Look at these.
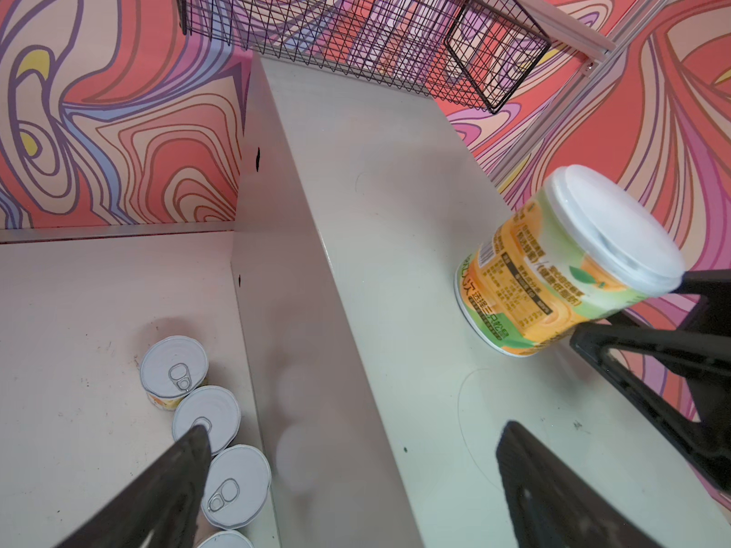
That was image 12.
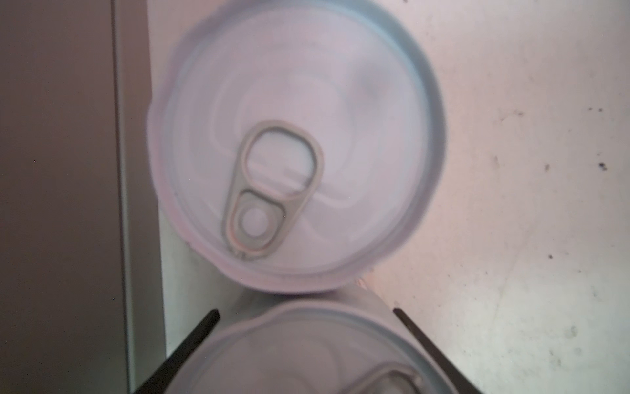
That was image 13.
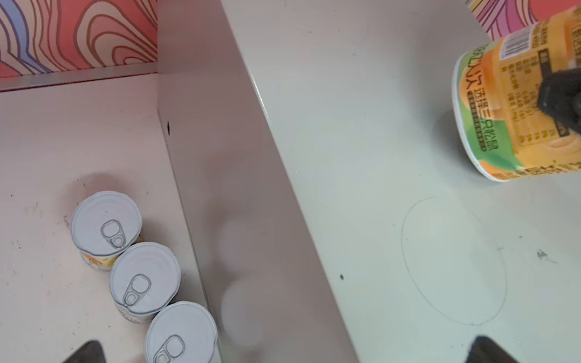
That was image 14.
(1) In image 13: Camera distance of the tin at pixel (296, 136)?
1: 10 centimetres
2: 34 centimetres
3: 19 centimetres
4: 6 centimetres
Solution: 4
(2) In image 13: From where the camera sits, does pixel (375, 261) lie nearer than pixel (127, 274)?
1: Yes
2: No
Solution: 1
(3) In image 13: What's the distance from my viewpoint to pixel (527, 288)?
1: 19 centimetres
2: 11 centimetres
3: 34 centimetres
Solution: 2
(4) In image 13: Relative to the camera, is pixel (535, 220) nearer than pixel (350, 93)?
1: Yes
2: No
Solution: 2
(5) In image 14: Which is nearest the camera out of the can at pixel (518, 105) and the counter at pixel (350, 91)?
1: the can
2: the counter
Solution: 1
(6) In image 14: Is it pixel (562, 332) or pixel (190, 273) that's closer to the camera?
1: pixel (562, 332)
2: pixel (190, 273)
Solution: 1
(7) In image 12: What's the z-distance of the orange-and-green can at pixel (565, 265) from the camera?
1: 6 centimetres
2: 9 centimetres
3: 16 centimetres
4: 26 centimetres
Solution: 3
